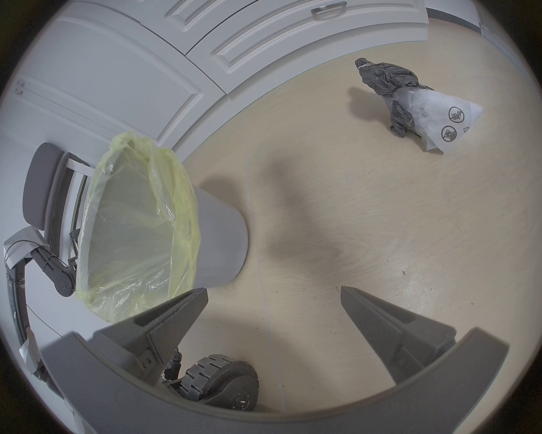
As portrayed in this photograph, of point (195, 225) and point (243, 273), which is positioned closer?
point (195, 225)

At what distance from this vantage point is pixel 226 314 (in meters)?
0.26

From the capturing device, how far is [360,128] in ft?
0.69

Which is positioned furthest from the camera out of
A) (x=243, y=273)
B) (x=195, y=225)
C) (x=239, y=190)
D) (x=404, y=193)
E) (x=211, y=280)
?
(x=239, y=190)

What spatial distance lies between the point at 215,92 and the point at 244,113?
0.12m

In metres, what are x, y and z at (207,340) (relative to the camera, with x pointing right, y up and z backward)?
(-0.153, -0.293, -0.268)

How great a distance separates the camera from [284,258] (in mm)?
229

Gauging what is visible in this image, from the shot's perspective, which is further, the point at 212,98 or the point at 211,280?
the point at 212,98

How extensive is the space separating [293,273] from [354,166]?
191 mm

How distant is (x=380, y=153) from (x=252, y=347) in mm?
394

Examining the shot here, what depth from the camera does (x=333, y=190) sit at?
21.4cm

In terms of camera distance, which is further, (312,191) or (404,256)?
(312,191)

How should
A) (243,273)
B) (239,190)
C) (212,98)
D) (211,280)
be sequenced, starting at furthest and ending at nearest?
1. (212,98)
2. (239,190)
3. (243,273)
4. (211,280)

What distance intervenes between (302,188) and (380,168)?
128mm

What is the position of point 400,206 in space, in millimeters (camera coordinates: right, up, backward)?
(173, 14, -156)

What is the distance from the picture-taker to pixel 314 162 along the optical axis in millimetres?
244

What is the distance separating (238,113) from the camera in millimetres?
458

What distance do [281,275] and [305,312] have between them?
0.07m

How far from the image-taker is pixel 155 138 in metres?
0.45

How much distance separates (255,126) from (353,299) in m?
0.44

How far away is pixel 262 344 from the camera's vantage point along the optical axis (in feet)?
0.67

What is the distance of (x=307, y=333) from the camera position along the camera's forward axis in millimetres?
176

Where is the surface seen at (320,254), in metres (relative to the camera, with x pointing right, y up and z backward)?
(0.071, -0.054, -0.201)
